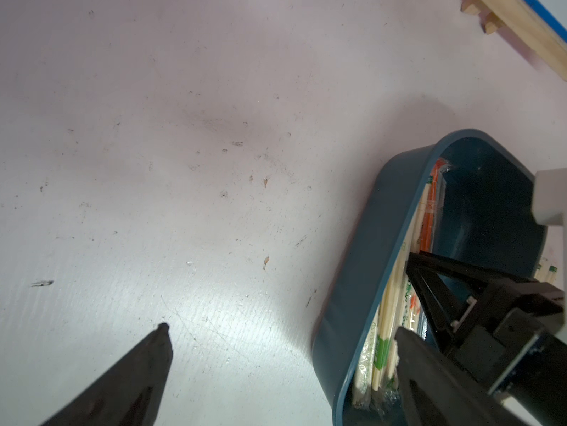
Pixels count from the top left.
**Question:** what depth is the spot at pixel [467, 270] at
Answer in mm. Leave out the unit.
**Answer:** 182

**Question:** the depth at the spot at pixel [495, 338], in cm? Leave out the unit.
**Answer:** 14.4

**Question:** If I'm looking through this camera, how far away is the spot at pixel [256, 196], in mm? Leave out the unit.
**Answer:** 190

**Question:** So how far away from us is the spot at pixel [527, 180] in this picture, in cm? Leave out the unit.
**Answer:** 20.5

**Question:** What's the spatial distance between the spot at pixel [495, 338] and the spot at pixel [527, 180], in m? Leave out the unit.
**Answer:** 0.140

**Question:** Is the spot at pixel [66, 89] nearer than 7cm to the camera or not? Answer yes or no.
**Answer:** no

